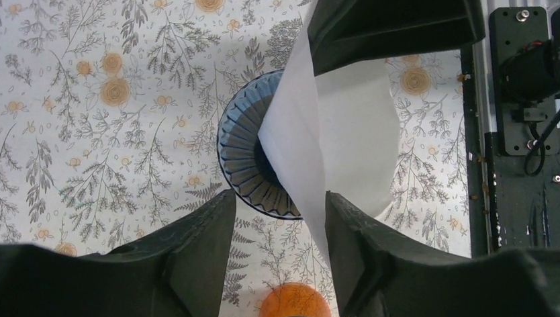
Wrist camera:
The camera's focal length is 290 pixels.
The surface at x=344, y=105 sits 15.1 cm from the camera.
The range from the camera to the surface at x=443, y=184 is 37.2 cm.
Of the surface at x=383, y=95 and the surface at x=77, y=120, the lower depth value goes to the surface at x=383, y=95.
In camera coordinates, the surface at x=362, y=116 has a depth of 14.8 cm.
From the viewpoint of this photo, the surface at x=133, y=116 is 38.8 cm away.
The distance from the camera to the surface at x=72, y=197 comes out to 37.8 cm.
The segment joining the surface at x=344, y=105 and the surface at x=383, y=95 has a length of 2.0 cm.
